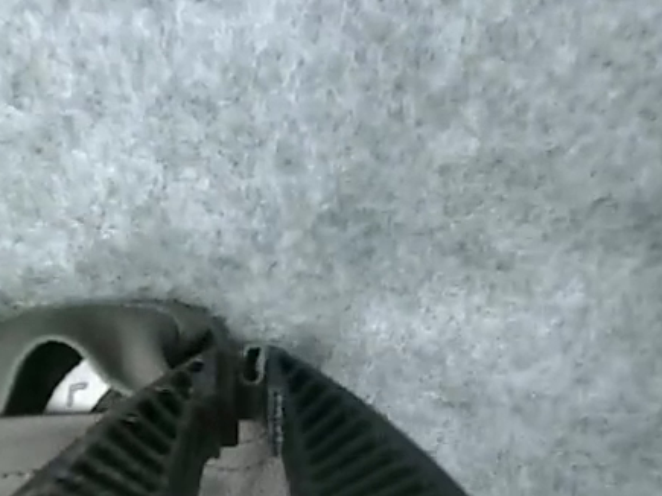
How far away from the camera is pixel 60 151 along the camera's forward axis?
12.7 cm

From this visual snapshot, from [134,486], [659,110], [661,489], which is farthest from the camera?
[661,489]

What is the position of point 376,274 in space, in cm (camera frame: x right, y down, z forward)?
(0.9, 0.5, 13.9)

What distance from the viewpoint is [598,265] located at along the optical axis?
14.1cm

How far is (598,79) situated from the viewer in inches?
4.86

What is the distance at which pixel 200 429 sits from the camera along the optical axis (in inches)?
4.50

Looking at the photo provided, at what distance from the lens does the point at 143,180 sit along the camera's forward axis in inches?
5.12

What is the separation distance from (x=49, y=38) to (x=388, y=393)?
0.320 ft

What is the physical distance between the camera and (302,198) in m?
0.132

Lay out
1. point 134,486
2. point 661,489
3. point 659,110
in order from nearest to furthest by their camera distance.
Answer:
1. point 134,486
2. point 659,110
3. point 661,489

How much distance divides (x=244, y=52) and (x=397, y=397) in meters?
0.080

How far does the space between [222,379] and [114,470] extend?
0.105 feet

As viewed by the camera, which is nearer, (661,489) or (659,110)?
(659,110)

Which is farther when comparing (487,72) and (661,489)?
(661,489)

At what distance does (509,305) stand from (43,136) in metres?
0.096

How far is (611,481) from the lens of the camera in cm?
16.5

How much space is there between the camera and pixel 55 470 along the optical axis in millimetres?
95

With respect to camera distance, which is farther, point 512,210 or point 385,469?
point 512,210

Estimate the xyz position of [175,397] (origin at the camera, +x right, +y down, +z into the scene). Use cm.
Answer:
(-2.6, 2.6, 11.5)

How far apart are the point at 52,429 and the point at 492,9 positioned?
0.378 ft

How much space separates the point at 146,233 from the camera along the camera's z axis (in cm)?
13.5

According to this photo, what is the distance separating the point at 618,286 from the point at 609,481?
0.052 meters

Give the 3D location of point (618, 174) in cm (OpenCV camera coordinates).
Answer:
(5.2, -1.3, 13.1)
